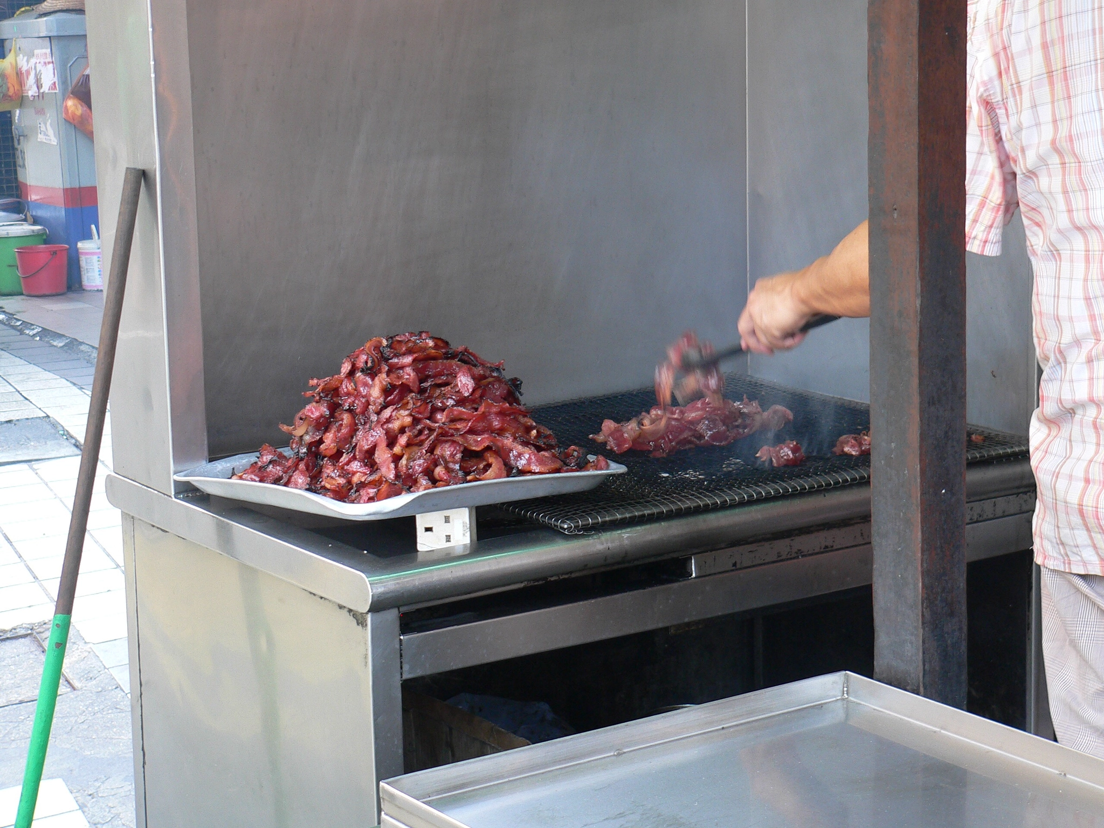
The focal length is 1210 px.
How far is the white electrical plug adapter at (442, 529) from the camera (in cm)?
211.5
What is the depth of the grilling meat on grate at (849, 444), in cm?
263.9
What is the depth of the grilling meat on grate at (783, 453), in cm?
258.0
